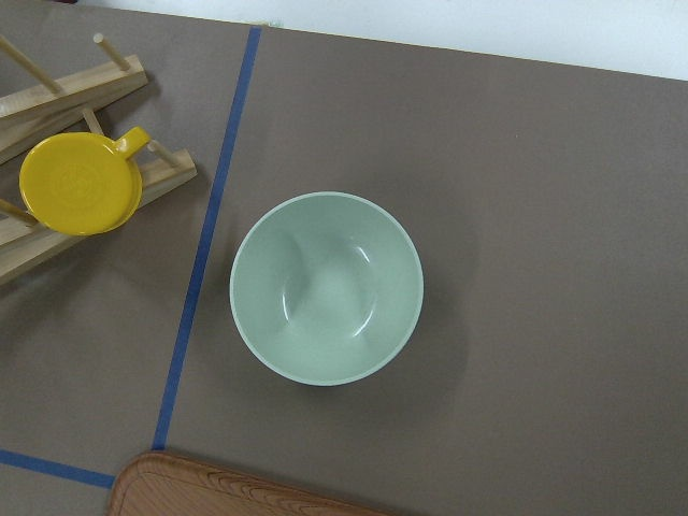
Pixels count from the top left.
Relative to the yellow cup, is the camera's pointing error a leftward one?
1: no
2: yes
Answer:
1
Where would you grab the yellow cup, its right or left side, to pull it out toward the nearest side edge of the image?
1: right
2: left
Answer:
2
